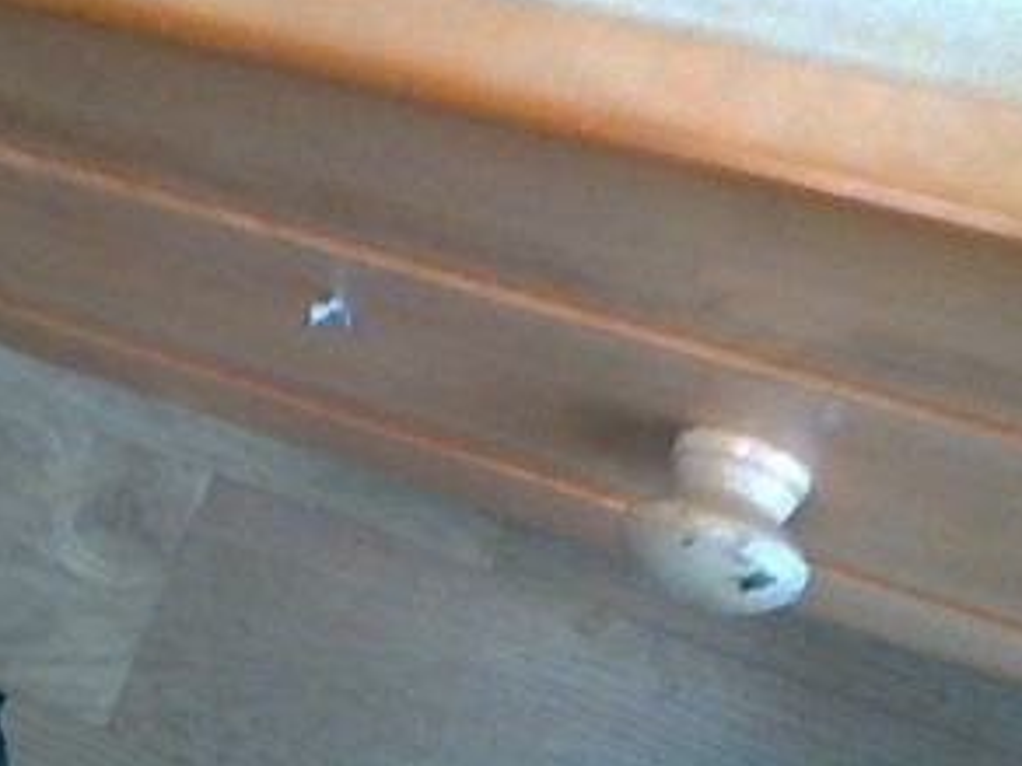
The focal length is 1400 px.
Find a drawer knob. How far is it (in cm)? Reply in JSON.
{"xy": [715, 547], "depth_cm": 17.2}
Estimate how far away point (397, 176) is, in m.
0.153
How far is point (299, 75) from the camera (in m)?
0.141
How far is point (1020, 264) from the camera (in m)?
0.122
